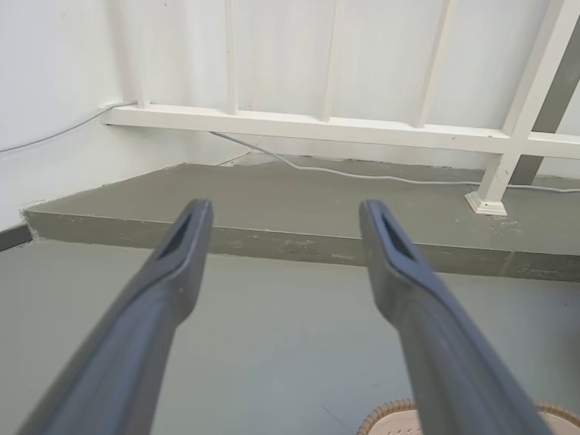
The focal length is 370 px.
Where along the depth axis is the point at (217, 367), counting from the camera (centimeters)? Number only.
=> 59.8
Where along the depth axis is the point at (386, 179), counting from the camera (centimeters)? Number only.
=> 95.1
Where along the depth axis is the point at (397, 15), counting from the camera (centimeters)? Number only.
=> 85.2
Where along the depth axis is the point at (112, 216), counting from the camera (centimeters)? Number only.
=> 75.3
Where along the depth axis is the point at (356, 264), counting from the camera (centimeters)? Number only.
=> 79.4
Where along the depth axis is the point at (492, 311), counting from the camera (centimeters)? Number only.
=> 72.9
